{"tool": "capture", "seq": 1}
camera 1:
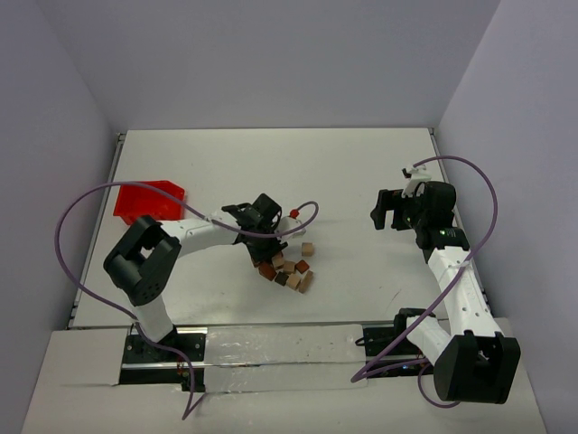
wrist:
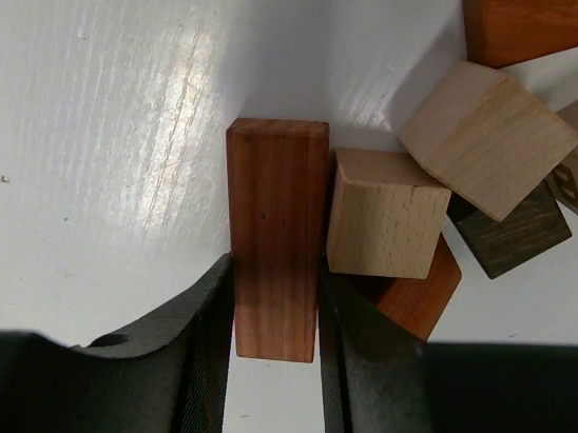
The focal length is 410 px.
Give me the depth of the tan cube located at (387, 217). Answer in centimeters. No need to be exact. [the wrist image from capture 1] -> 11 centimetres
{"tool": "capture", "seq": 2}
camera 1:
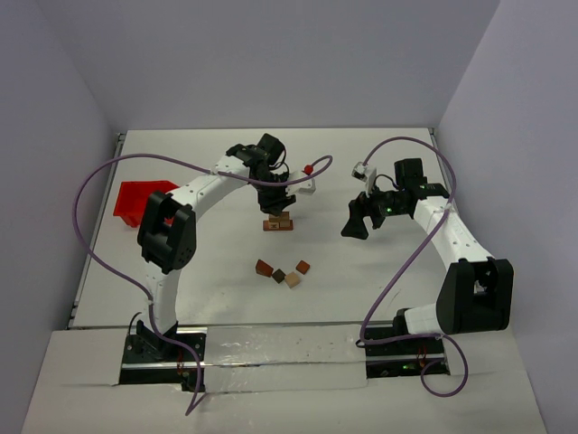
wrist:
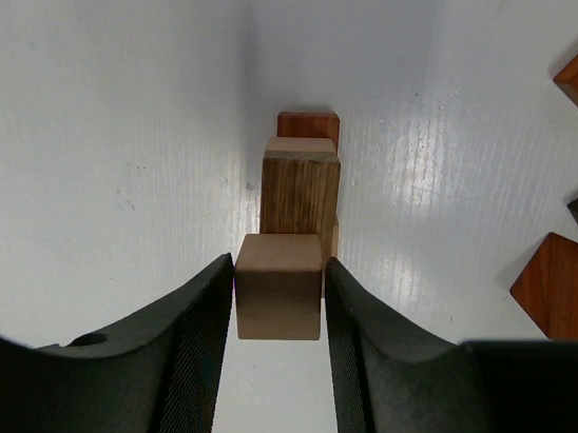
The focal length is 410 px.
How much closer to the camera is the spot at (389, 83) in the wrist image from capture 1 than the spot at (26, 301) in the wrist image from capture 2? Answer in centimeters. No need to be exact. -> 13 centimetres
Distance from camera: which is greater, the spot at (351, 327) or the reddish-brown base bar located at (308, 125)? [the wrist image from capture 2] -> the reddish-brown base bar located at (308, 125)
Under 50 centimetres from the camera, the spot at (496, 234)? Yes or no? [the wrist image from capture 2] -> yes
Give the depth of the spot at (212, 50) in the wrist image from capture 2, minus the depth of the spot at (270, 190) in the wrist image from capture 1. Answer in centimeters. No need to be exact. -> 7 centimetres
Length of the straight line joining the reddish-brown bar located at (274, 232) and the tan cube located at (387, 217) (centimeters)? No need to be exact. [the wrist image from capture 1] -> 4 centimetres
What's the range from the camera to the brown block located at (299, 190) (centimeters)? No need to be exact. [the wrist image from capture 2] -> 16 centimetres
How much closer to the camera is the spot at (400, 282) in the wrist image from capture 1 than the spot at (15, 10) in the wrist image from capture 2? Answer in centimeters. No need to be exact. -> 6 centimetres
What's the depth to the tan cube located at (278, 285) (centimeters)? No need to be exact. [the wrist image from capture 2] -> 14 centimetres
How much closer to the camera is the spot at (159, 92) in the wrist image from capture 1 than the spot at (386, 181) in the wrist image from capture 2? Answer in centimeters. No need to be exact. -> 9 centimetres
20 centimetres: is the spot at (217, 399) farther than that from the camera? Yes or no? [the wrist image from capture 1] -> no
